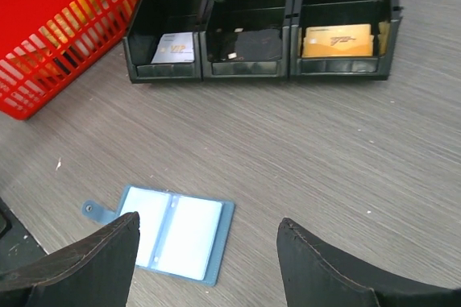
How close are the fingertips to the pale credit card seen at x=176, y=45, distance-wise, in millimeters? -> The gap between the jaw tips and the pale credit card seen at x=176, y=45 is about 446 millimeters.
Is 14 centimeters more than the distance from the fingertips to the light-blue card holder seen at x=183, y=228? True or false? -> false
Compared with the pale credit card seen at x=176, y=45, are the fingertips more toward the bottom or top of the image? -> The fingertips are nearer the bottom of the image than the pale credit card seen at x=176, y=45.
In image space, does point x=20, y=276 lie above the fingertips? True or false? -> False.
